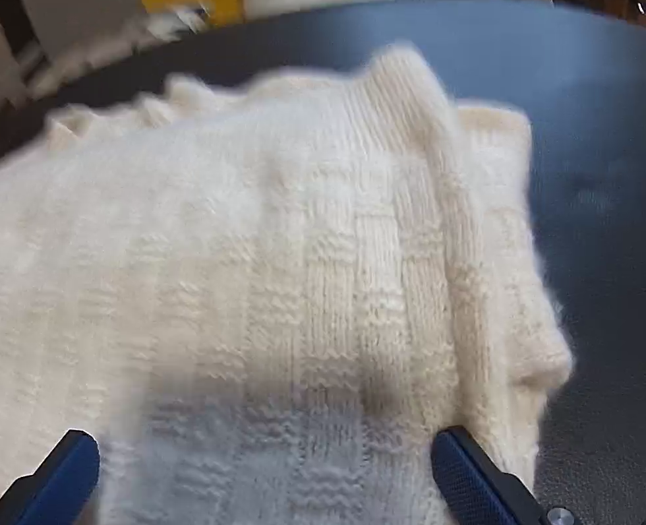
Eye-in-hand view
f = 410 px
Prompt: Which has the larger depth value, the spot at pixel column 556, row 53 or the spot at pixel column 42, row 349?
Response: the spot at pixel column 556, row 53

Prompt: Find the depth of the spot at pixel column 277, row 475.
Response: about 107 millimetres

Prompt: distance from camera to the spot at pixel column 214, row 175?
Response: about 175 millimetres

Prompt: What's the z-distance of the spot at pixel column 367, row 471 from the camera?
Response: about 104 millimetres

Prompt: Quick check: how far is the spot at pixel column 367, row 471 from the spot at pixel column 42, row 349?
Response: about 141 millimetres

Prompt: Determine whether the spot at pixel column 147, row 416 is positioned at a distance of less than 80 millimetres from the camera. Reply YES or NO.
Response: NO

Prompt: how far away is the spot at pixel column 414, row 356 from the camera in this shot
Response: about 120 millimetres

Prompt: How far do you reckon the spot at pixel column 556, row 53 is from the spot at pixel column 277, row 475?
Response: about 377 millimetres

